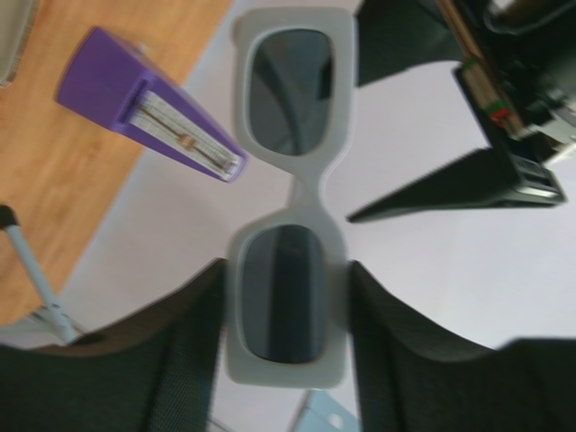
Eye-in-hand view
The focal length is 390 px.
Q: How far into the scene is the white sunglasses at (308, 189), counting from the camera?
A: Estimated at 0.137 m.
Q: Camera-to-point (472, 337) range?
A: Around 0.721 m.
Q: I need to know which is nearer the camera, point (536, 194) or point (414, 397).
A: The closer one is point (414, 397).
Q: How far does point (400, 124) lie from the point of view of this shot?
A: That's 0.678 m.
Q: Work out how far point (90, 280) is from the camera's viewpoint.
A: I'd say 0.799 m.
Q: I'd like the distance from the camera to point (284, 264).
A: 0.137 m from the camera.
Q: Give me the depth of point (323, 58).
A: Its depth is about 0.144 m.
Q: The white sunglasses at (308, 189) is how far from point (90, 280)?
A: Close to 0.790 m.
